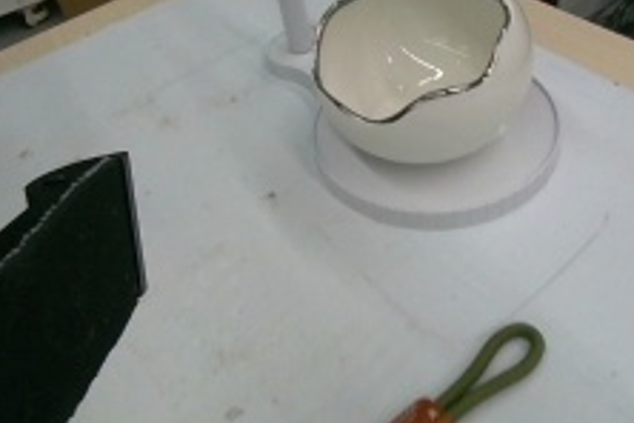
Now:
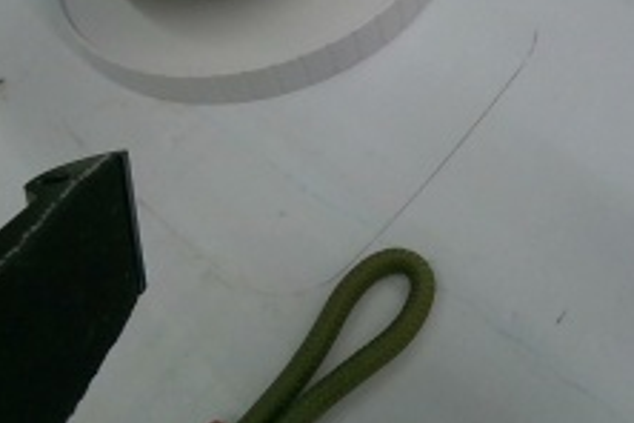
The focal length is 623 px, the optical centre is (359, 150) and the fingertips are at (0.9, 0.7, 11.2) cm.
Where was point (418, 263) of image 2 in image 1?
[535, 332]
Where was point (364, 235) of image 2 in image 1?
[503, 314]
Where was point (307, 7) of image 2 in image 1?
[471, 181]
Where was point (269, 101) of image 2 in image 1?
[444, 232]
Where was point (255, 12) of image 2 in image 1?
[439, 180]
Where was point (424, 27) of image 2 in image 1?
[539, 202]
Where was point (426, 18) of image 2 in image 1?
[541, 197]
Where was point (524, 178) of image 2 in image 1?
[598, 295]
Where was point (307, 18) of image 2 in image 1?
[471, 188]
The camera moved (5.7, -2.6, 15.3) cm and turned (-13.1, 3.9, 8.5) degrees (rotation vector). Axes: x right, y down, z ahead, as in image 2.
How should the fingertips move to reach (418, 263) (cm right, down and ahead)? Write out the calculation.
Match in image 1: (535, 332)
Lens distortion: small
Corrected for the turn = (535, 332) rotated by (13.1, -3.9, -8.5) degrees = (498, 160)
Disparity in y = 160 − 263 = -103 px
Pixels from centre = 160 − 150 = 10 px
Depth = (focal length × move down − pixels from centre × move ahead) ÷ disparity = (623 × (-2.6) − 10 × 15.3) ÷ (-103) = (-1619.8 − 153) ÷ (-103) = -1772.8 ÷ (-103) = 17.2 cm
Right of the camera = (x − centre x) × depth ÷ focal length = (418 − 359) × 17.2 ÷ 623 = 1.6 cm
Down from the camera = (y − centre y) × depth ÷ focal length = (263 − 150) × 17.2 ÷ 623 = 3.1 cm
From the fingertips = (right, down, depth) − fingertips = (1.6, 3.1, 17.2) − (0.9, 0.7, 11.2) = (0.7, 2.4, 6.0) cm
Would the fingertips close on that exact spot? no
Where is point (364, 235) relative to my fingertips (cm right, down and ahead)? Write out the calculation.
Match in image 1: (503, 314)
Lens distortion: small
Corrected for the turn = (503, 314) rotated by (13.1, -3.9, -8.5) degrees = (467, 148)
Disparity in x = 467 − 364 = 103 px
Pixels from centre = 467 − 359 = 108 px
Depth = (focal length × move right − pixels from centre × move ahead) ÷ disparity = (623 × 5.7 − 108 × 15.3) ÷ 103 = (3551.1 − 1652.4) ÷ 103 = 1898.7 ÷ 103 = 18.4 cm
Right of the camera = (x − centre x) × depth ÷ focal length = (364 − 359) × 18.4 ÷ 623 = 0.1 cm
Down from the camera = (y − centre y) × depth ÷ focal length = (235 − 150) × 18.4 ÷ 623 = 2.5 cm
From the fingertips = (right, down, depth) − fingertips = (0.1, 2.5, 18.4) − (0.9, 0.7, 11.2) = (-0.8, 1.8, 7.2) cm
Would the fingertips close on that exact spot? no
